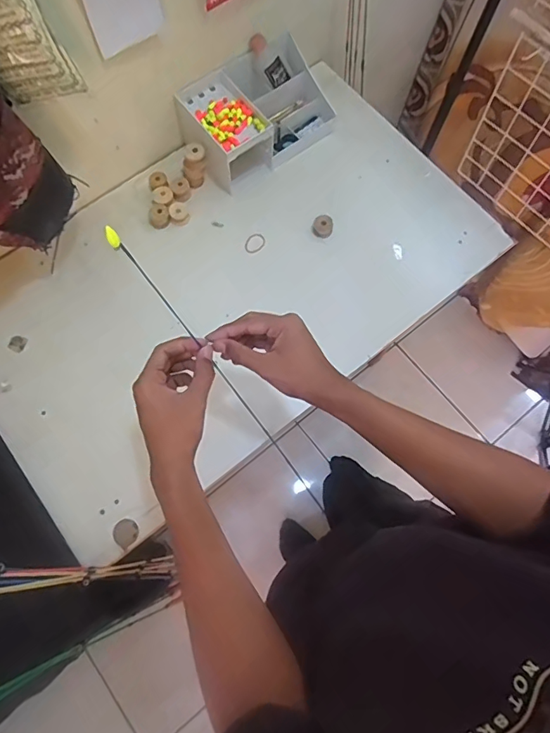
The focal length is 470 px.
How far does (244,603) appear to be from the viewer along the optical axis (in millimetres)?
390

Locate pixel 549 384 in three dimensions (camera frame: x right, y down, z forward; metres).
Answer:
(0.798, 0.053, 1.388)

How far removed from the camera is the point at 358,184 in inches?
30.93

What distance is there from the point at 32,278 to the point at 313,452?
0.737m

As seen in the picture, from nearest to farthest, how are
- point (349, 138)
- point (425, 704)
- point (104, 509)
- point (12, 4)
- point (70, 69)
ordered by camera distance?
point (425, 704)
point (12, 4)
point (70, 69)
point (104, 509)
point (349, 138)

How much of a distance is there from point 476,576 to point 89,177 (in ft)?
2.360

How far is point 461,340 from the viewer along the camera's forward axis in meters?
1.437

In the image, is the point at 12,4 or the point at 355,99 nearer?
the point at 12,4

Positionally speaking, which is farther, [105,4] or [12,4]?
[105,4]

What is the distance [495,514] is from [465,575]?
0.297 ft

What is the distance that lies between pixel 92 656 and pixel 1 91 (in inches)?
48.84

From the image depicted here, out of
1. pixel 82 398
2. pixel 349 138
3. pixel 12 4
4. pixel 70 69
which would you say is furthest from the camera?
pixel 349 138

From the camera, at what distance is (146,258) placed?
755mm

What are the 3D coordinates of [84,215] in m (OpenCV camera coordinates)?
(-0.312, -0.248, 0.756)

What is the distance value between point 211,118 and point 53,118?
233 millimetres

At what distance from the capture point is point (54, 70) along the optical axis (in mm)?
512

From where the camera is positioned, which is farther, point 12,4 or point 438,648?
point 12,4

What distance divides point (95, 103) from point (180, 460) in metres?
0.535

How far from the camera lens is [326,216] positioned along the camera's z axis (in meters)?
0.747

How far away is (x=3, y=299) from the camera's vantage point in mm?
724

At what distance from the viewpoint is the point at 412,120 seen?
3.966 feet

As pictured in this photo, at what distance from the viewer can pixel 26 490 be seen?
641mm

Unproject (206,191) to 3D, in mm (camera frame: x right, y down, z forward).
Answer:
(-114, -293, 778)
